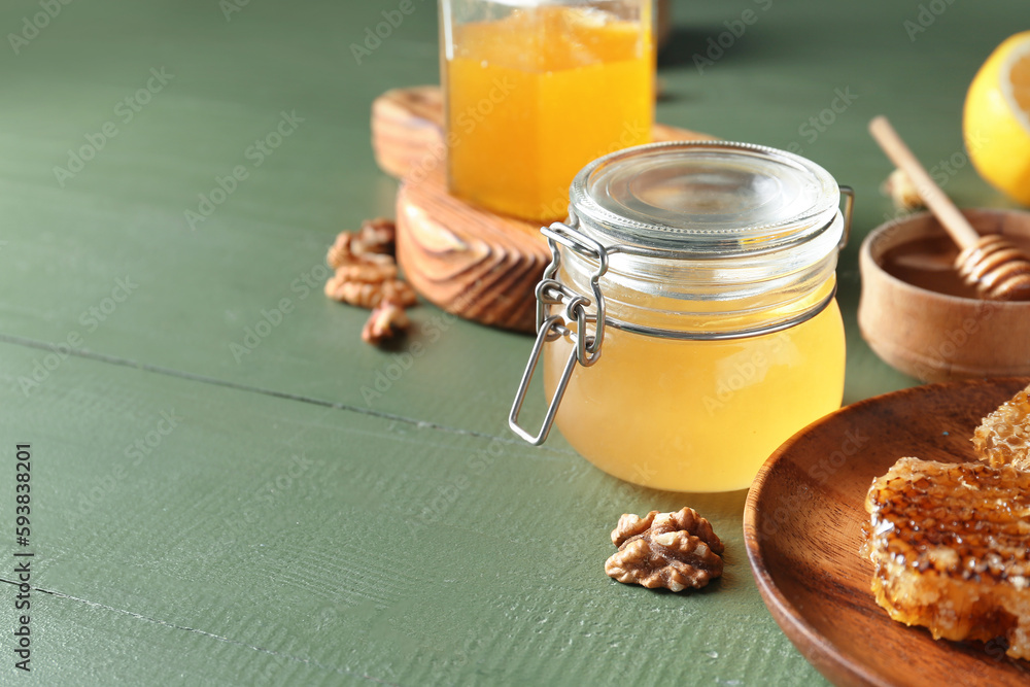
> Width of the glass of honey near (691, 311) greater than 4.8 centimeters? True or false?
true
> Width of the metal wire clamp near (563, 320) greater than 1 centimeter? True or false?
true
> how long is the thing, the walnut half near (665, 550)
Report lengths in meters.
Around 0.032 meters, longest side.
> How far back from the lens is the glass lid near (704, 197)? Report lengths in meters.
The glass lid near (704, 197) sits about 0.510 meters away.
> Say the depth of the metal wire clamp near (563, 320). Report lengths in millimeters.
It's about 515 millimeters away.
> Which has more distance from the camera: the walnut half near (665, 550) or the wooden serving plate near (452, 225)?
It's the wooden serving plate.
